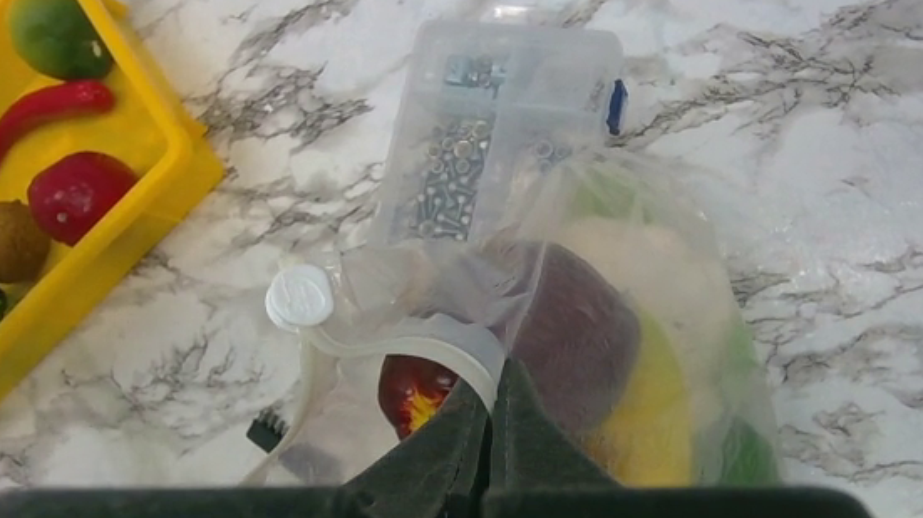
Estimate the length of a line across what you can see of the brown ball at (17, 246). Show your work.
Physical size ≈ 6.5 cm
Edge pixels: (17, 202), (17, 282)
Apparent size = 282 - 202 = 80 px
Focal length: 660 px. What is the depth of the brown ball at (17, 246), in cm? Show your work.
Depth = focal length * physical size / apparent size = 660 * 6.5 / 80 = 53.6 cm
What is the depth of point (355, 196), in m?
0.471
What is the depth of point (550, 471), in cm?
8.6
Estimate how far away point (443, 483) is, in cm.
8.2
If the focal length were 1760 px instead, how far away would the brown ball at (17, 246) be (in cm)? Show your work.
Depth = focal length * physical size / apparent size = 1760 * 6.5 / 80 = 143.0 cm
